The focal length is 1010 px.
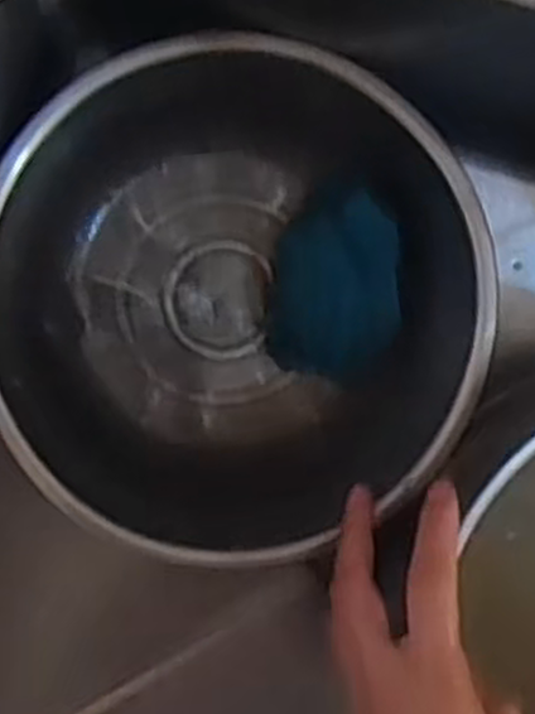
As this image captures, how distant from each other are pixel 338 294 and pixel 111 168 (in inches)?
5.26

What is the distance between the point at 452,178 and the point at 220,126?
125 millimetres

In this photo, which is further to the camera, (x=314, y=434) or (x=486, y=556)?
(x=314, y=434)

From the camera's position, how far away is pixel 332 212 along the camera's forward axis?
1.648 feet

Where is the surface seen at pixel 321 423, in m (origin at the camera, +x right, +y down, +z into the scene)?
(0.029, 0.035, 0.551)

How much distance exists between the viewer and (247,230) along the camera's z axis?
0.54 m

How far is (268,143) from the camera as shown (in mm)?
526

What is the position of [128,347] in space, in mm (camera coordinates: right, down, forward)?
(-73, -5, 526)

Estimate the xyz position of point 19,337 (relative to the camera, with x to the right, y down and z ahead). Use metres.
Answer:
(-0.122, -0.010, 0.494)

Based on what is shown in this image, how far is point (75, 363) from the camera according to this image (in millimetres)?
515

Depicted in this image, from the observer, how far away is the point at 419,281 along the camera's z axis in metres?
0.51

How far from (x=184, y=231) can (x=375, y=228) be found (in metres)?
0.10

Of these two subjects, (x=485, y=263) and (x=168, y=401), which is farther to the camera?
(x=168, y=401)

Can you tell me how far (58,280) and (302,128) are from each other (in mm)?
148

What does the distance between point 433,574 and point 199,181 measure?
0.24m

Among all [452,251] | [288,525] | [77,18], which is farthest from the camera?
[288,525]

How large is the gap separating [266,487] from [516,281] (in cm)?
17.7

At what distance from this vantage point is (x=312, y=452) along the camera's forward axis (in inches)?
21.67

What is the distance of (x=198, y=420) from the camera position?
53.8 cm

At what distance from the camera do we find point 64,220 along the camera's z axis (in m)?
0.51

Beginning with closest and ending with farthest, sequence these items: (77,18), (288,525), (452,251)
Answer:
1. (77,18)
2. (452,251)
3. (288,525)

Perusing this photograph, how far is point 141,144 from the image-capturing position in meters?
0.52

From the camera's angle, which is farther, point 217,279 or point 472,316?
point 217,279
